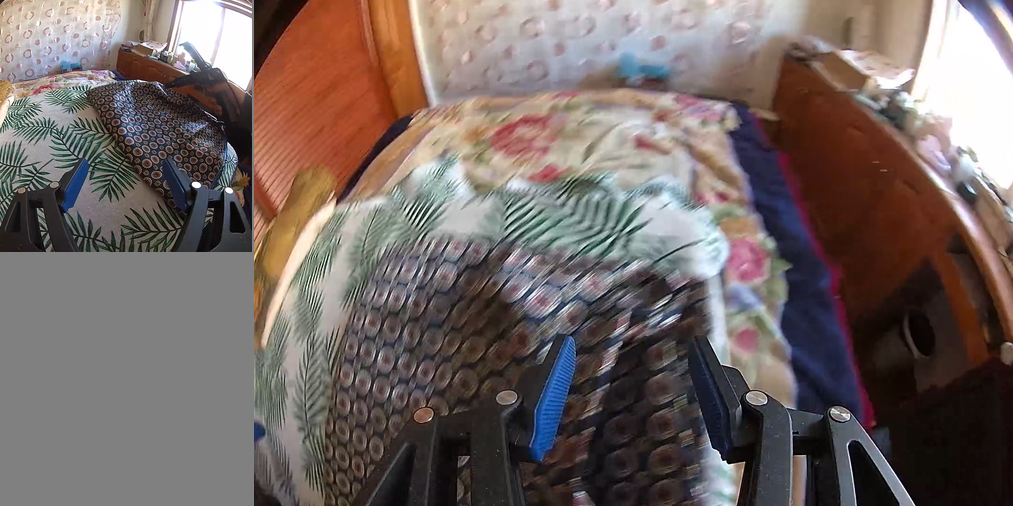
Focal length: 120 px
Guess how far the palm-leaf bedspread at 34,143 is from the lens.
171 millimeters
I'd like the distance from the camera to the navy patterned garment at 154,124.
253 millimeters
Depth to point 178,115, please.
299 millimeters
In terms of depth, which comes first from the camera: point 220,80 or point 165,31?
point 220,80
